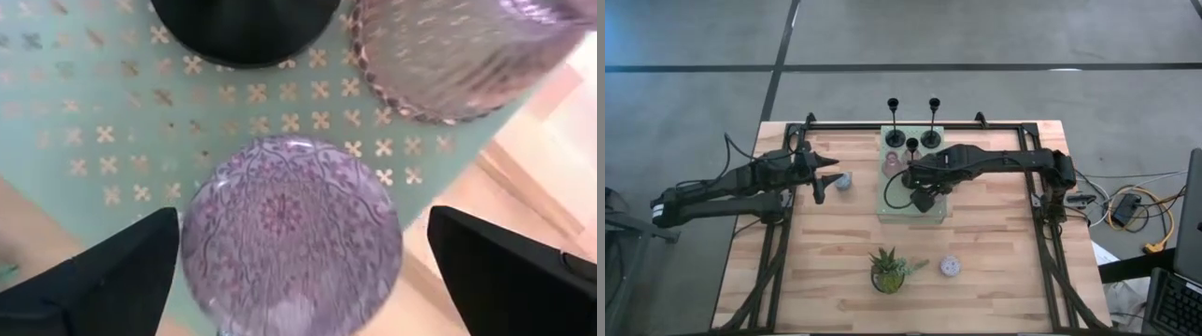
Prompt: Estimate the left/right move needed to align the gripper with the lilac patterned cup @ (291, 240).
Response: left by 6mm

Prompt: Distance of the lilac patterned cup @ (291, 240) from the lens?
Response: 104mm

